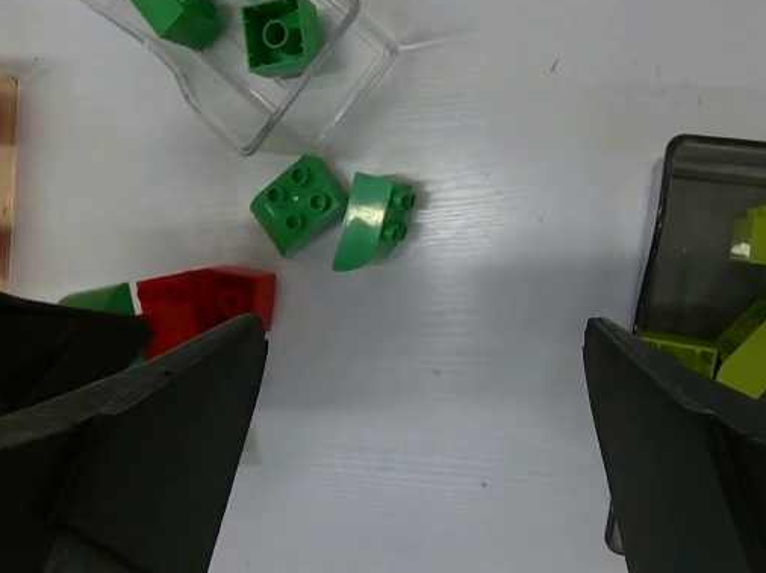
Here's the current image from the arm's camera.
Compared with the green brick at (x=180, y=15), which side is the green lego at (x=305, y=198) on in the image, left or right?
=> right
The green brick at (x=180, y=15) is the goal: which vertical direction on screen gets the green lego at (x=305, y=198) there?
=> up
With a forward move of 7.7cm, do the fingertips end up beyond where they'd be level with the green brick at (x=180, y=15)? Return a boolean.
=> false
